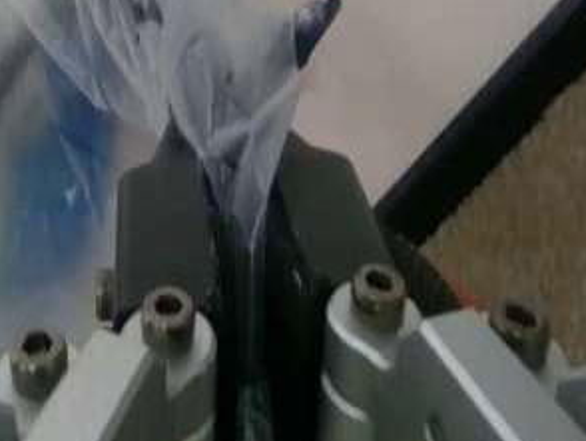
In this image, is the garbage bag at (176, 46) over 6 centimeters away from the camera? Reply YES or NO.
YES

Tell me the distance from the viewpoint to the point at (477, 228). Measure in centimetres. No need to be exact.
51

Check whether the distance from the camera to the point at (581, 214) is below 84 centimeters. Reply YES or NO.
YES

Estimate how far the point at (477, 228) lies from the garbage bag at (176, 46) in the physical scene. Measure in centimetres. No need to be exact.
41

Along the viewing direction, how far away is the point at (208, 186) (centimetres)? No need to be exact.
11

Is the point at (513, 188) more in the foreground than the point at (337, 438)? Reply YES or NO.
NO

Give the depth of the point at (307, 220) relative to the camera. Measure in centimetres. No need to be exact.
11

